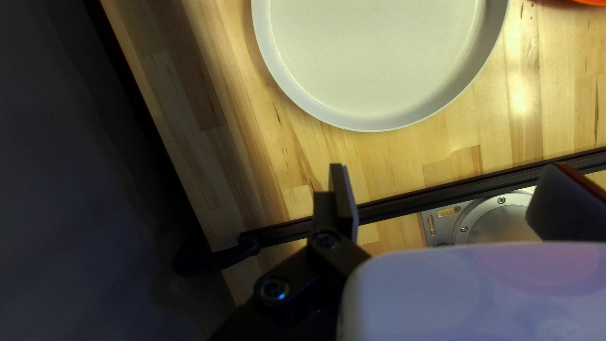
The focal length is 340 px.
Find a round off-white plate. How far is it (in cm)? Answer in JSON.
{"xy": [373, 61], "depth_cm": 36.1}
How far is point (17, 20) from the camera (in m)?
0.367
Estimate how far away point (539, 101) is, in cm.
37.4
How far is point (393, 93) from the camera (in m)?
0.372
